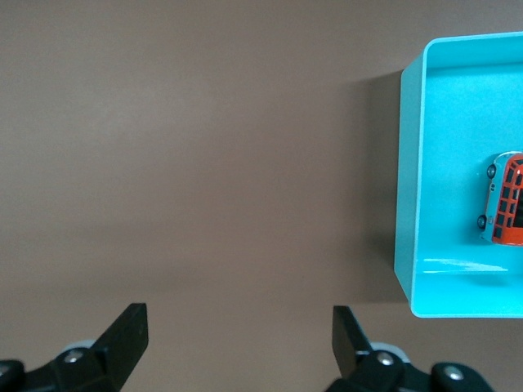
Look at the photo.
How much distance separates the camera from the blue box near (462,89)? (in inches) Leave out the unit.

16.7

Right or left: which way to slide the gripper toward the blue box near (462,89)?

right

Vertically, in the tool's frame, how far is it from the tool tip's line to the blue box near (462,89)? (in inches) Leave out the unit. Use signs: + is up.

6.9

